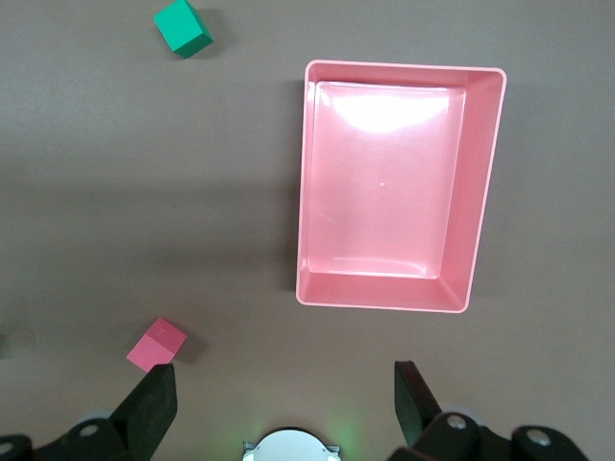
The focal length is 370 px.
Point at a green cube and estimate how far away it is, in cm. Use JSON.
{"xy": [183, 28], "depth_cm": 48.2}
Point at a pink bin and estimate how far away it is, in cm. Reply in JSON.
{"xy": [400, 136], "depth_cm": 55.3}
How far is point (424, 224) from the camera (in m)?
0.588
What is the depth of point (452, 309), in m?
0.523
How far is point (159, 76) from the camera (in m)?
0.545
